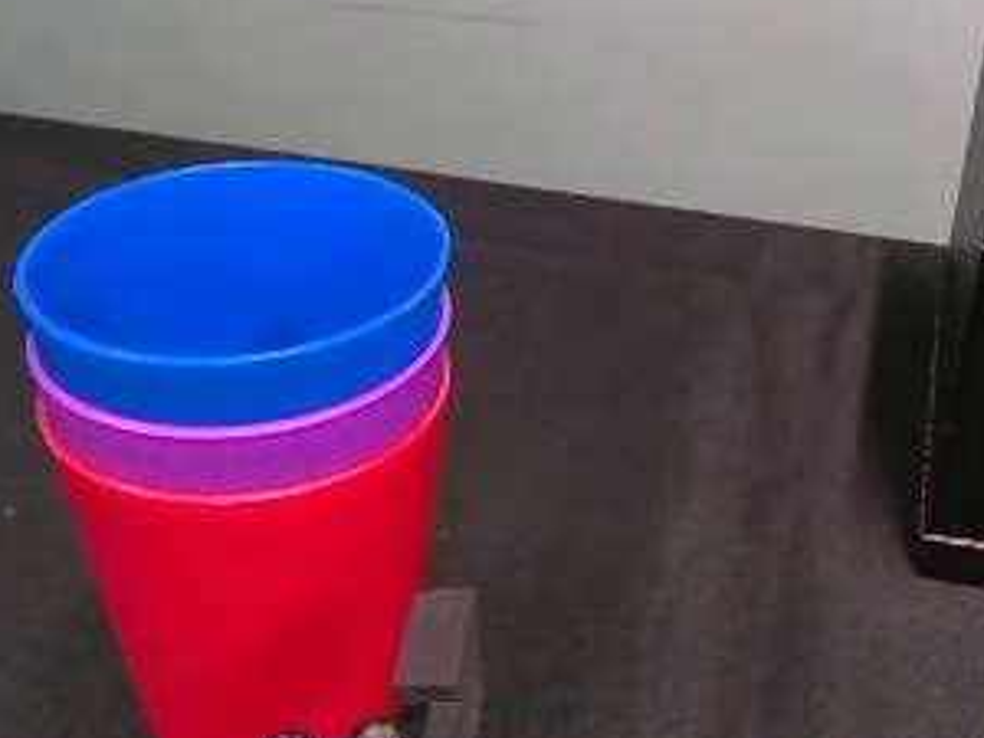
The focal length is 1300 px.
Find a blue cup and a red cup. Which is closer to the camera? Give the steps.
Blue cup: pixel (241, 290), depth ≈ 22.8 cm
Red cup: pixel (257, 605), depth ≈ 18.6 cm
Compare the depths: 18.6 < 22.8
Closer to the camera: red cup
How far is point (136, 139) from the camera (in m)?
0.467
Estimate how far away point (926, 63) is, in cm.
71.1
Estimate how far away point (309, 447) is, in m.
0.180
